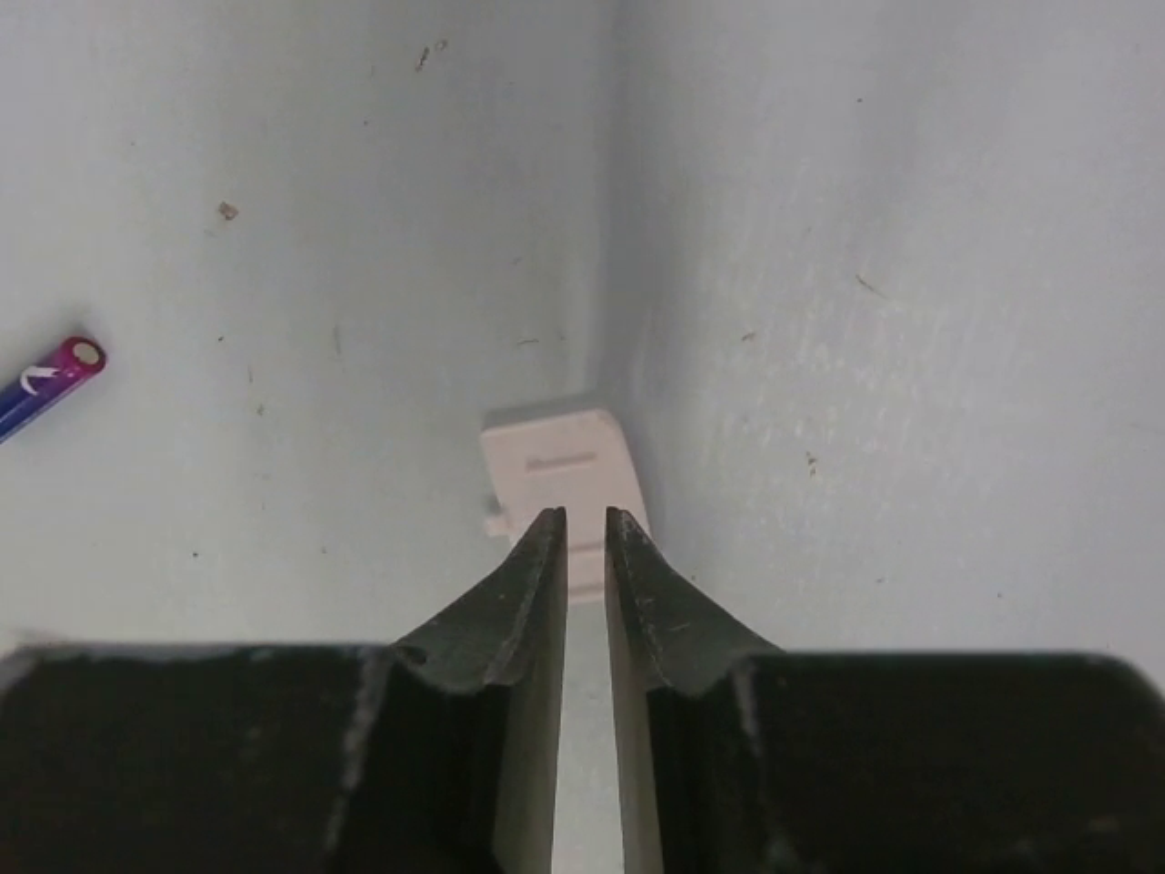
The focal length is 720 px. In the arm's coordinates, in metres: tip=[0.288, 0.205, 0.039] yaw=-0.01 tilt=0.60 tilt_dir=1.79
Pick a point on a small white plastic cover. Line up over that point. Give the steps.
Small white plastic cover: pixel (568, 459)
Spot straight below the gripper: (601, 480)
Gap right in the picture: about -0.008 m
Gap up in the picture: about 0.006 m
Picture right, in the arm's axes = (cos(yaw), sin(yaw)) = (cos(-0.01), sin(-0.01)) = (1.000, -0.010)
Picture up, in the arm's axes = (-sin(yaw), cos(yaw)) = (0.010, 1.000)
Move = gap right * picture right + gap up * picture up = -0.008 * (1.000, -0.010) + 0.006 * (0.010, 1.000) = (-0.008, 0.006) m
New position = tip + move = (0.288, 0.205) + (-0.008, 0.006) = (0.280, 0.211) m
Distance to move = sqrt((-0.008)^2 + 0.006^2) = 0.010 m
Lined up to begin with (within 0.02 m)? 0.010 < 0.02, so yes
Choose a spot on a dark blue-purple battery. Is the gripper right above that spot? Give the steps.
Dark blue-purple battery: pixel (75, 363)
Spot straight below the gripper: (601, 480)
Gap right in the picture: about -0.128 m
Gap up in the picture: about 0.029 m
Picture right, in the arm's axes = (cos(yaw), sin(yaw)) = (cos(-0.01), sin(-0.01)) = (1.000, -0.010)
Picture up, in the arm's axes = (-sin(yaw), cos(yaw)) = (0.010, 1.000)
Move = gap right * picture right + gap up * picture up = -0.128 * (1.000, -0.010) + 0.029 * (0.010, 1.000) = (-0.128, 0.030) m
New position = tip + move = (0.288, 0.205) + (-0.128, 0.030) = (0.160, 0.235) m
Distance to move = sqrt((-0.128)^2 + 0.030^2) = 0.131 m
Lined up (within 0.02 m)? 0.131 >= 0.02, so no
